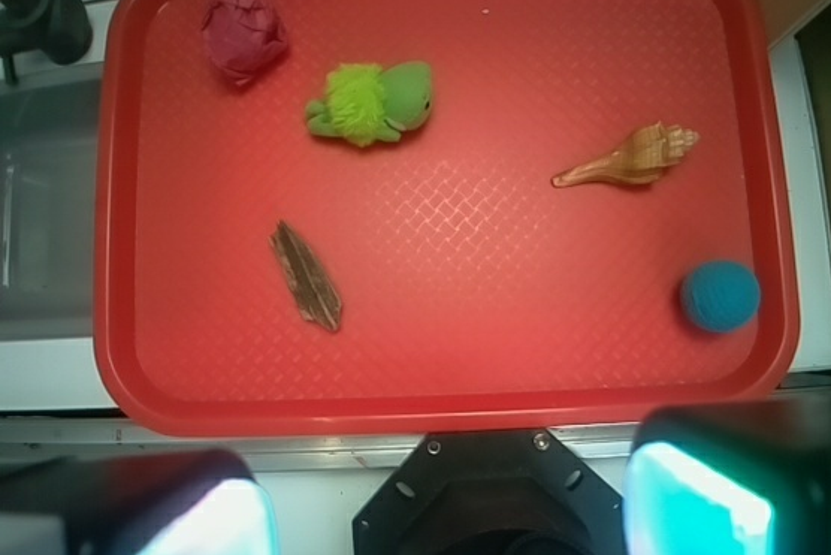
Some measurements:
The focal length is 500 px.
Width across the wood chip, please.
24 millimeters
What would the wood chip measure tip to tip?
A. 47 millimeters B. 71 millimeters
B.
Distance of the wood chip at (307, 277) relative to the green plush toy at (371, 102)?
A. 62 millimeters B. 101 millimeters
B.
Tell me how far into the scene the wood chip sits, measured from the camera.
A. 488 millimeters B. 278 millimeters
B.
